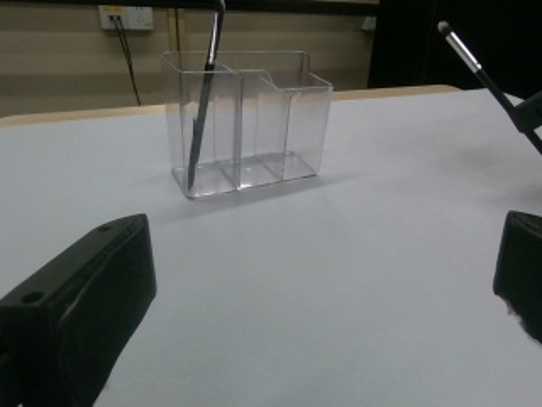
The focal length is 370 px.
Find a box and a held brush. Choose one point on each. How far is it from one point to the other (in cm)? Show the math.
Box: pixel (246, 119), depth: about 27.8 cm
Held brush: pixel (492, 85), depth: about 32.1 cm
Offset across the image: about 21.4 cm
Depth offset = 32.1 - 27.8 = 4.3 cm
Straight-line distance = sqrt(offset across the image^2 + depth offset^2) = sqrt(21.4^2 + 4.3^2) = 21.8 cm
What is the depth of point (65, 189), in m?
0.295
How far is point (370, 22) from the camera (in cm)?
180.1
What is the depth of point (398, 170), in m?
0.376
